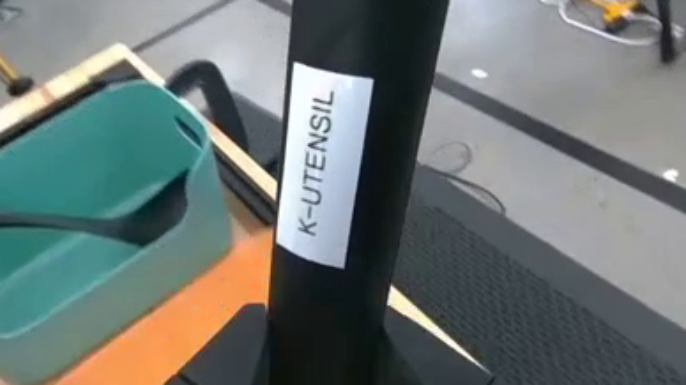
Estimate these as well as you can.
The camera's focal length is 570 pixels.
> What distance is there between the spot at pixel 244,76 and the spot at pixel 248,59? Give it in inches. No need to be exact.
5 in
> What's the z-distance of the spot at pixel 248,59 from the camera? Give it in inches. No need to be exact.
100 in
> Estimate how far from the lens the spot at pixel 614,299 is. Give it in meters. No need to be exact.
0.60 m
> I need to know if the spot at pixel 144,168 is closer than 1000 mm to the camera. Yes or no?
yes
